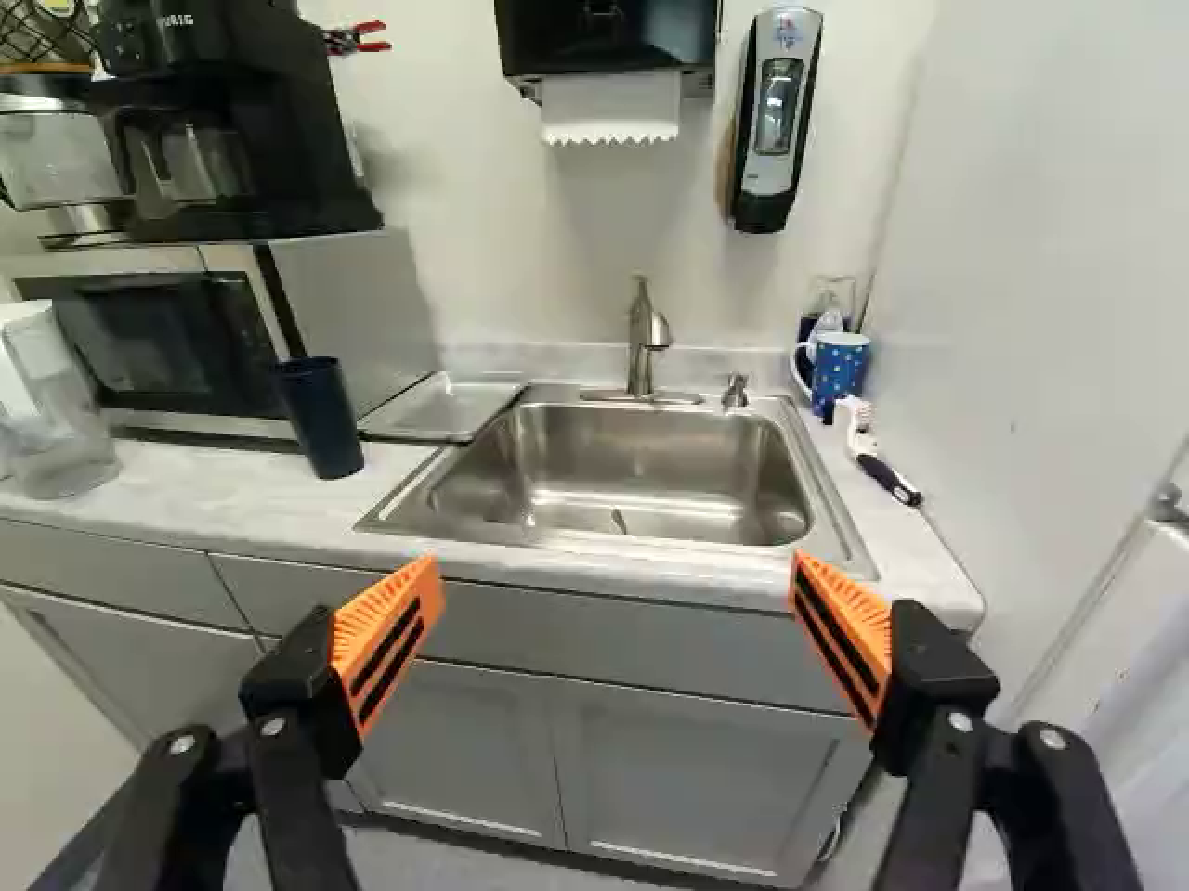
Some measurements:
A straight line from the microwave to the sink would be 82.2 cm long.
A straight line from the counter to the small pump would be 88.9 cm long.
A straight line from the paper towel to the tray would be 59.5 cm long.
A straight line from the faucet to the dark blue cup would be 53.1 cm long.
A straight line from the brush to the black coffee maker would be 104.7 cm long.
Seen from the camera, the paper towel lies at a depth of 62.1 cm.
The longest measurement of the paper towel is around 19.9 cm.
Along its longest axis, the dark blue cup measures 18.2 cm.
